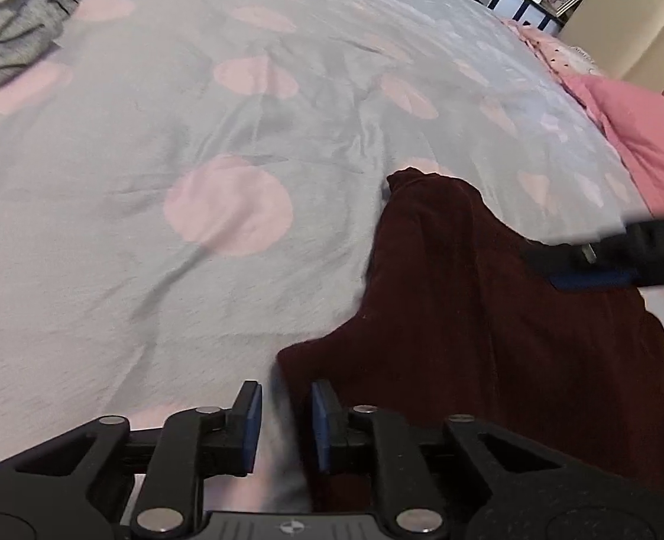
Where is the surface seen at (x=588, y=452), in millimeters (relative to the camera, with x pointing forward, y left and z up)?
(238, -172, -117)

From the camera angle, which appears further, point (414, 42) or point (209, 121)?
point (414, 42)

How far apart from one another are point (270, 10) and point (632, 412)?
539 mm

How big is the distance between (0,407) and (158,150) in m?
0.165

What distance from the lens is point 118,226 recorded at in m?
0.195

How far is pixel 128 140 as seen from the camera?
0.229 meters

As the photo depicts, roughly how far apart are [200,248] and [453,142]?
11.56 inches

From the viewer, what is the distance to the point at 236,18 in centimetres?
39.2

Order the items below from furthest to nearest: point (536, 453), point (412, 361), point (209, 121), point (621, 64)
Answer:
point (621, 64)
point (209, 121)
point (412, 361)
point (536, 453)

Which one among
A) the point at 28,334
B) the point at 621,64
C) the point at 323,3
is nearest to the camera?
the point at 28,334

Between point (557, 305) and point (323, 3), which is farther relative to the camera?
point (323, 3)

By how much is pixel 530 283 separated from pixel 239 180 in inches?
8.66

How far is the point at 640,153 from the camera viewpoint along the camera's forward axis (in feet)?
2.644

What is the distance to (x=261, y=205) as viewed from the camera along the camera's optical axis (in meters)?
0.241

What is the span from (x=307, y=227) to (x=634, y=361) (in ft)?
1.033

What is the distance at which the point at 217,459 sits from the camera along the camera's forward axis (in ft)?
0.315

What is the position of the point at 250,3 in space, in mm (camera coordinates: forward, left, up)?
(436, 87, 308)

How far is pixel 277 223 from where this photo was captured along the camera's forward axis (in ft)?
0.785

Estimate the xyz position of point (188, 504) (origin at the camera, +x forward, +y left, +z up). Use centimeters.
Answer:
(6.0, 2.2, -3.7)

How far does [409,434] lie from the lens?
9.6 centimetres

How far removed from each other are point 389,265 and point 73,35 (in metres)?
0.300

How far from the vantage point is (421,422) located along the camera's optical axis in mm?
190

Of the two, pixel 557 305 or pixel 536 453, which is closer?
pixel 536 453
